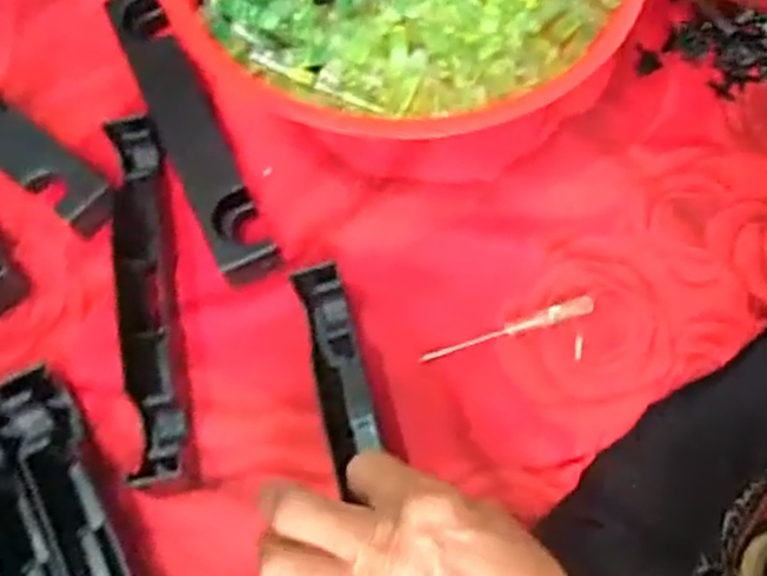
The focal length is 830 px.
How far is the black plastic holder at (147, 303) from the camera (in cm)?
40.4
